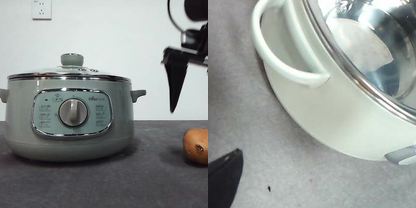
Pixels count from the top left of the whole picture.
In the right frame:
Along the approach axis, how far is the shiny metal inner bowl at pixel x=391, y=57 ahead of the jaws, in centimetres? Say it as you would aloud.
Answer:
Twenty-six centimetres.
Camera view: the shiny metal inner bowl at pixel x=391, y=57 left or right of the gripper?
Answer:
Right.
